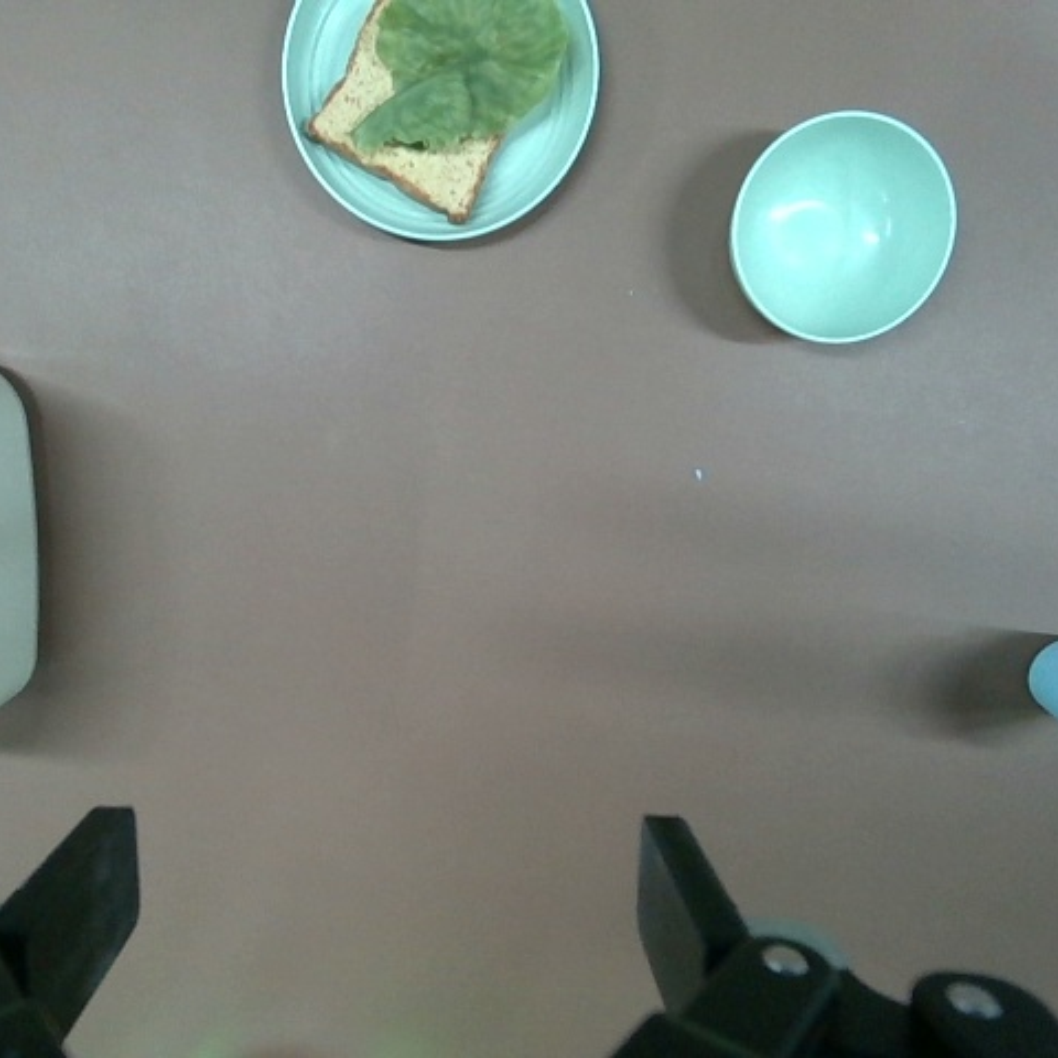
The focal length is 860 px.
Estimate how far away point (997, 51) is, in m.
0.54
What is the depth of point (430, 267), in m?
0.58
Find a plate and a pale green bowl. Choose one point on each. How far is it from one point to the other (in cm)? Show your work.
Plate: pixel (536, 155), depth ~ 55.1 cm
Pale green bowl: pixel (845, 208), depth ~ 54.7 cm
Offset across the image ~ 20.2 cm
Depth offset = 55.1 - 54.7 = 0.4 cm
Distance = sqrt(offset across the image**2 + depth offset**2) = sqrt(20.2**2 + 0.4**2) = 20.2 cm
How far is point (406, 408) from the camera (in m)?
0.59
